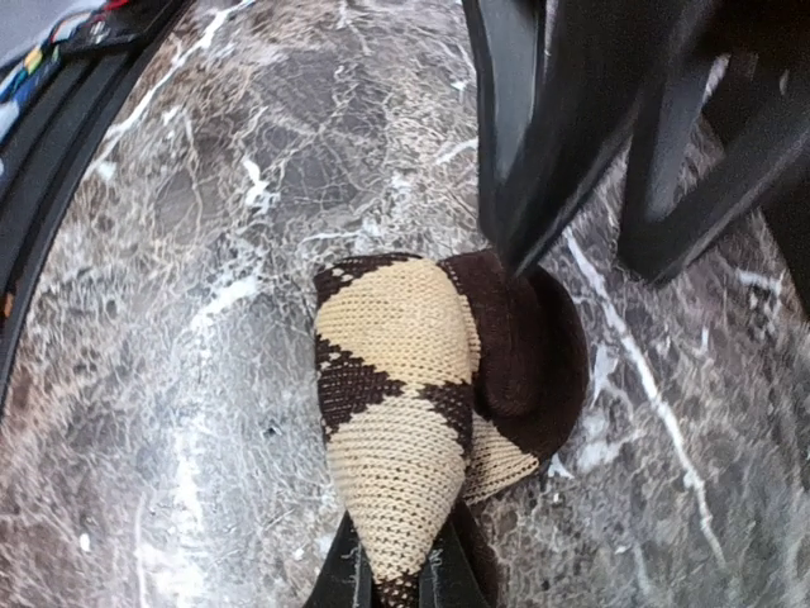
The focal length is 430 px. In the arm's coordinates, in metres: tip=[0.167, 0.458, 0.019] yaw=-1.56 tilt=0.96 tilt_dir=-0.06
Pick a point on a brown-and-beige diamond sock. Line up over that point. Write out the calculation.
Brown-and-beige diamond sock: at (451, 361)
Spot straight below the gripper: (390, 525)
Gap right in the picture ≈ 0.009 m
Gap up in the picture ≈ 0.033 m
Picture right, in the arm's axes = (cos(yaw), sin(yaw)) = (cos(-1.56), sin(-1.56)) = (0.011, -1.000)
Picture up, in the arm's axes = (-sin(yaw), cos(yaw)) = (1.000, 0.011)
Move = gap right · picture right + gap up · picture up = 0.009 · (0.011, -1.000) + 0.033 · (1.000, 0.011) = (0.033, -0.009) m
Target = tip + move = (0.167, 0.458) + (0.033, -0.009) = (0.200, 0.449) m
Distance to move = √(0.033² + (-0.009)²) = 0.034 m
Lined up to begin with (within 0.02 m)? 0.034 ≥ 0.02, so no
